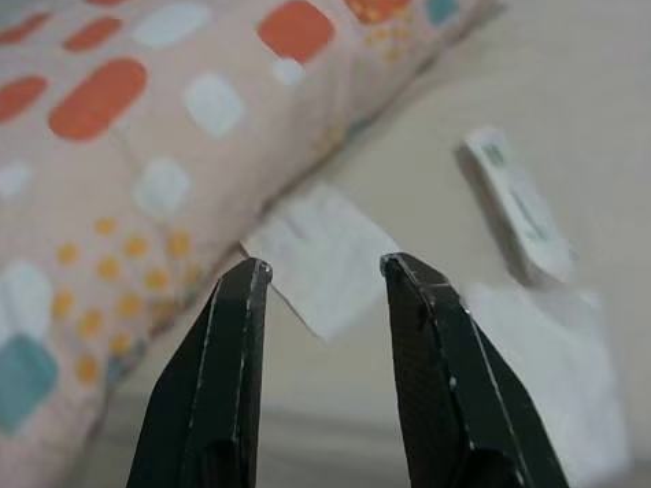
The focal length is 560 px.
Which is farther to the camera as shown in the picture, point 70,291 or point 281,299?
point 281,299

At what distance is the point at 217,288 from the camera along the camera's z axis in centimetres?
9.4

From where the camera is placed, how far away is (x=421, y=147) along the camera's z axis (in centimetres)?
52.5

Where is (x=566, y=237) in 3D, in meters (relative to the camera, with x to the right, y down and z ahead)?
(0.196, -0.005, 0.477)

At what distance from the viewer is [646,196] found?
1.673 feet

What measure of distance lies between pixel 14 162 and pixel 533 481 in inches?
15.18

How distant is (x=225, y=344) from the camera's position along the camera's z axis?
0.08 metres

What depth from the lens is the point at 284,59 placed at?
41.9 cm

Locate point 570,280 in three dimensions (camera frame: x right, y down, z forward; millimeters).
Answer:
(188, 27, 450)

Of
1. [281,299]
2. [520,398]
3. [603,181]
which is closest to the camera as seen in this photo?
[520,398]

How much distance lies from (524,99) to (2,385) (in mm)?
511

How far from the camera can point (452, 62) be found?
23.44 inches

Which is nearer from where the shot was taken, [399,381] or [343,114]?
[399,381]

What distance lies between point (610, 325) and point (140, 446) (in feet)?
1.42

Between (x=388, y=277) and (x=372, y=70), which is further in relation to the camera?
(x=372, y=70)

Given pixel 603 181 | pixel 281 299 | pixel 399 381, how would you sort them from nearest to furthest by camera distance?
pixel 399 381 → pixel 281 299 → pixel 603 181

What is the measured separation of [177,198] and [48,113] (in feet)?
0.38

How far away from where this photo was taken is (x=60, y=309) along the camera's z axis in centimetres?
33.1

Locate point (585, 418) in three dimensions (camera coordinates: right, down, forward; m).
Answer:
(0.171, 0.115, 0.392)

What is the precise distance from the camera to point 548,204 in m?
0.49

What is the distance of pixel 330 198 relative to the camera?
0.49 meters

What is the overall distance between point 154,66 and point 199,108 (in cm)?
5.1

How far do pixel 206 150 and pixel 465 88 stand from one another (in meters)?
0.30
